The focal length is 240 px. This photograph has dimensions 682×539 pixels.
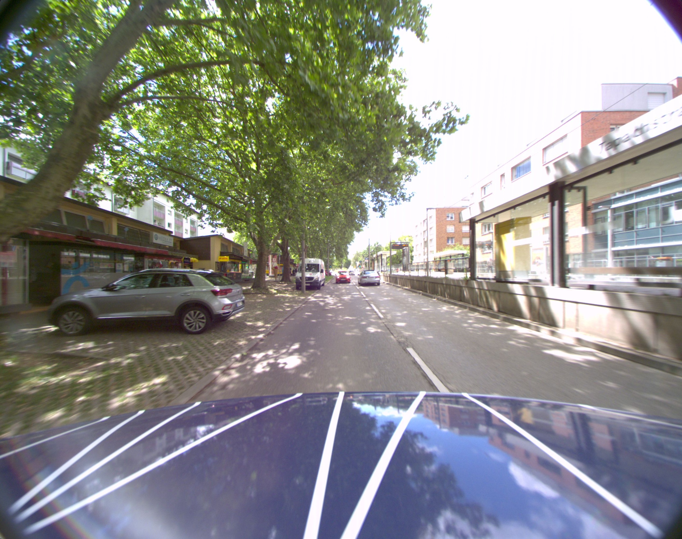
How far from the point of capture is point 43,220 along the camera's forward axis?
4.10 m

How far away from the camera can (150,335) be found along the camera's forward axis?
6.14m

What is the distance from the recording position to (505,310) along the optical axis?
273 inches

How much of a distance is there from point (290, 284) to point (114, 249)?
1715 cm

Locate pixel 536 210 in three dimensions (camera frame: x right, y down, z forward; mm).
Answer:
(5869, -1852, 7239)

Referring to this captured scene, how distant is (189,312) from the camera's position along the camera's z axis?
5.83 meters

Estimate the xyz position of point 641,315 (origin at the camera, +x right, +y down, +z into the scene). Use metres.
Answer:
(4.69, 0.67, 3.76)

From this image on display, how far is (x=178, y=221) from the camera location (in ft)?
182

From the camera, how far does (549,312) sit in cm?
544

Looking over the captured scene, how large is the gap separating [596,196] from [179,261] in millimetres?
19615

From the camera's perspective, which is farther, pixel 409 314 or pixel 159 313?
pixel 409 314

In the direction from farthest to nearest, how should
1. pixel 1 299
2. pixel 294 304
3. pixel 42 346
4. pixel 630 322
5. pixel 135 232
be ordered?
pixel 135 232 → pixel 294 304 → pixel 1 299 → pixel 42 346 → pixel 630 322

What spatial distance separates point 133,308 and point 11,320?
490 cm

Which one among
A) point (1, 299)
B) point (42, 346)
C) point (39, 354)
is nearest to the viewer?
point (39, 354)

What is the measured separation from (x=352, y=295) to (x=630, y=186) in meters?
12.1

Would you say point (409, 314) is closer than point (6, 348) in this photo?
No

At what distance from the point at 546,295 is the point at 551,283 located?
1.03 feet

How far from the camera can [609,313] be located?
13.8ft

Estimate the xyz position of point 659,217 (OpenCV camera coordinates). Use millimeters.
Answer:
(4924, -845, 3719)

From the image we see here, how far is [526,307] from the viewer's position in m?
6.13

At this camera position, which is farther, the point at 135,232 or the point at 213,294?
the point at 135,232

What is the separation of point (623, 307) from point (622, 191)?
3349 mm

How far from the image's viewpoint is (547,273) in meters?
5.68
